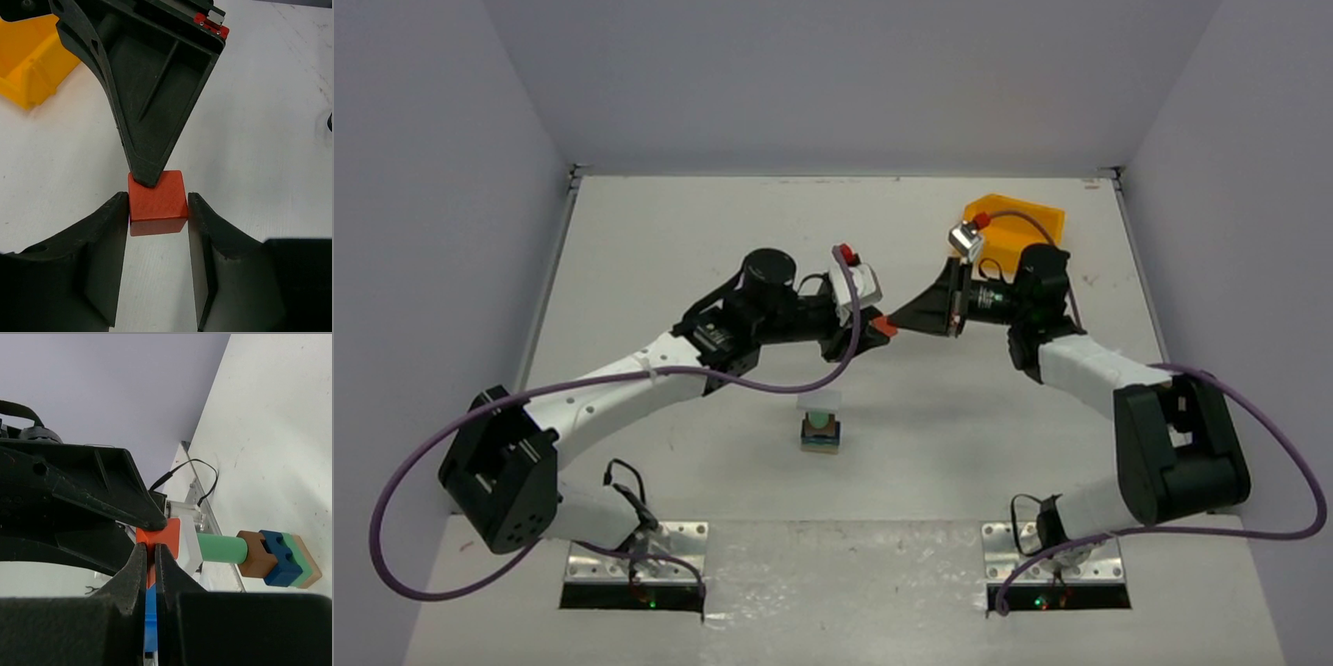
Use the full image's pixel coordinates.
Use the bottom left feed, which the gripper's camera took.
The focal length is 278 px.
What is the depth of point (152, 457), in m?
0.85
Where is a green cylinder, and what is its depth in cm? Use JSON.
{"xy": [224, 547], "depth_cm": 29.1}
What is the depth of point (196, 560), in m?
0.26
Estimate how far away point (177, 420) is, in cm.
77.8
